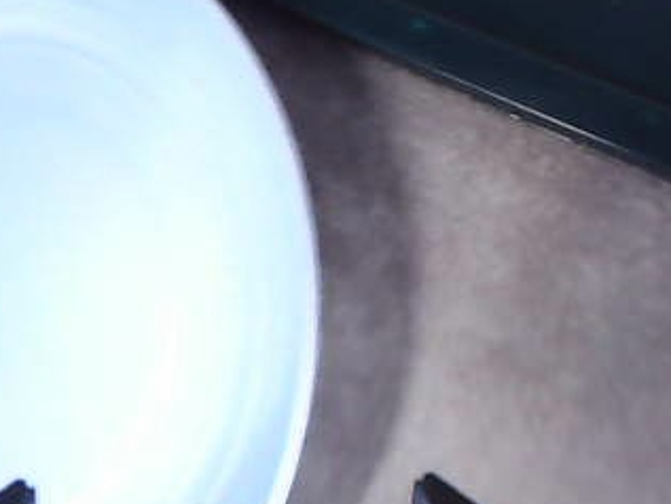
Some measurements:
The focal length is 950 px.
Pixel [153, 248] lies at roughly 8.7 in from the camera.
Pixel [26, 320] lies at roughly 9.1 in from the camera.
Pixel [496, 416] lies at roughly 7.7 in from the camera.
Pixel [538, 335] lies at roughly 7.6 in from the camera.
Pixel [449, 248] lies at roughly 7.9 in from the camera.
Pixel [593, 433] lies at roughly 7.4 in from the camera.
